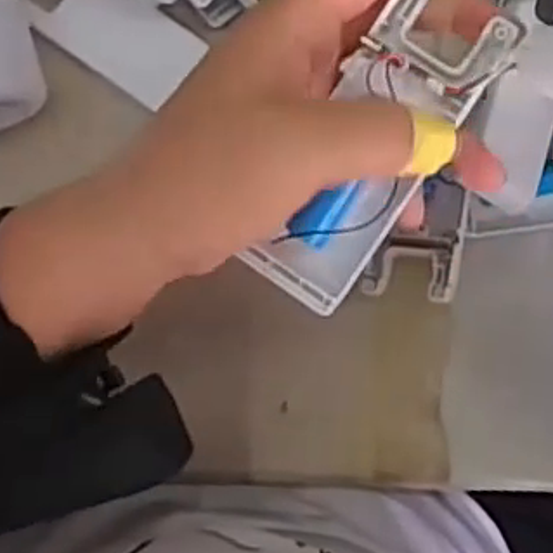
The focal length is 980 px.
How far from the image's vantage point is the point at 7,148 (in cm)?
43.1

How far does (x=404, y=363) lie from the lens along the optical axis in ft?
1.441

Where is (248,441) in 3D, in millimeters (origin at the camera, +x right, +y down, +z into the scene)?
(-12, 72, 438)

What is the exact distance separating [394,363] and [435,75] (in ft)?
0.571

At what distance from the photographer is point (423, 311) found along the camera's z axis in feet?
1.422

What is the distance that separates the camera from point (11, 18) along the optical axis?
15.62 inches

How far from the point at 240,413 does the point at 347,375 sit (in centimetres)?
5.1

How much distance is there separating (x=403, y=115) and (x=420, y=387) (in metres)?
0.203

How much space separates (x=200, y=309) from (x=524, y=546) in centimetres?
25.7

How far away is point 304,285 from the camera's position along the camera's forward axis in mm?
313

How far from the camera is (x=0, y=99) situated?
39.7 centimetres

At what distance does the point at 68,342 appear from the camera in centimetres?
30.1

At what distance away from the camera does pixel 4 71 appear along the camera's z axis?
0.394 m

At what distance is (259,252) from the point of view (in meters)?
0.313

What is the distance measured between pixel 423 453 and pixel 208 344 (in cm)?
10.7

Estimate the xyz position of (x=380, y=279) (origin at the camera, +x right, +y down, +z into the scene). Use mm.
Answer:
(45, 1, 424)

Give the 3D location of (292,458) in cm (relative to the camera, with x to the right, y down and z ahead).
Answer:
(0.7, 8.1, 44.1)
